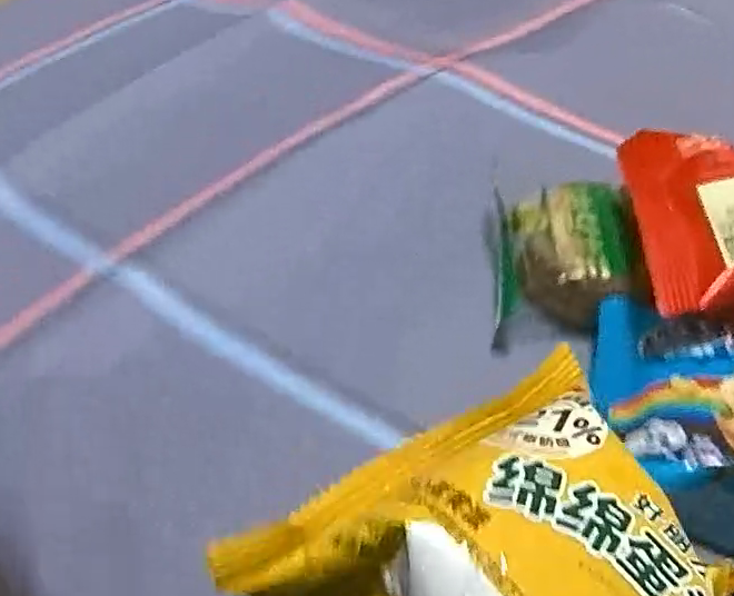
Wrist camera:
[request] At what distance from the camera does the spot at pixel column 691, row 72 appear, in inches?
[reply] around 14.9in
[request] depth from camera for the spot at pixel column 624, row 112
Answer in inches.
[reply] around 13.4in
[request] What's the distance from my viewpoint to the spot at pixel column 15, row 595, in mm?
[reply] around 181mm
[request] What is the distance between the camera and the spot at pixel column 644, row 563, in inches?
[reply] around 4.6in
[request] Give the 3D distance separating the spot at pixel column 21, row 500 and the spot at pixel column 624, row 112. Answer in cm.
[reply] around 27.8cm
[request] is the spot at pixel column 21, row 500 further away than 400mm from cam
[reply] no
